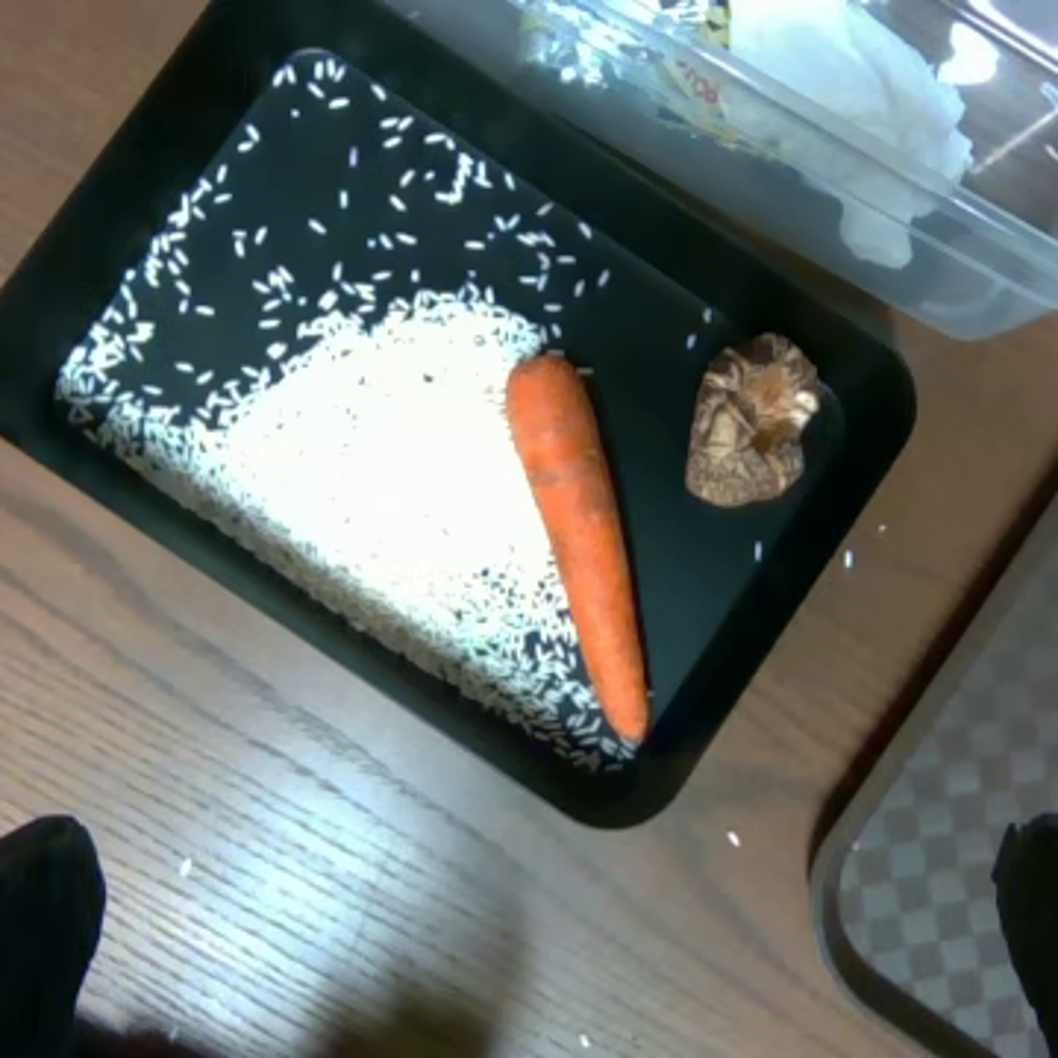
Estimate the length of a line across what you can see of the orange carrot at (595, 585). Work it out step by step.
True span ≈ 14.0 cm
Edges: (535, 356), (637, 746)
Span in pixels = sqrt((637 - 535)^2 + (746 - 356)^2) = 403 px
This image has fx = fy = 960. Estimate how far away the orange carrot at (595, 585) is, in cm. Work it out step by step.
Depth = focal length * true span / span in pixels = 960 * 14.0 / 403 = 33.3 cm
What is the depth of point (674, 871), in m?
0.35
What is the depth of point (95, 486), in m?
0.34
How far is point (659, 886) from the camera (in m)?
0.34
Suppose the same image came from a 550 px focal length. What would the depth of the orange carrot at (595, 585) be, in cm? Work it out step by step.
Depth = focal length * true span / span in pixels = 550 * 14.0 / 403 = 19.1 cm
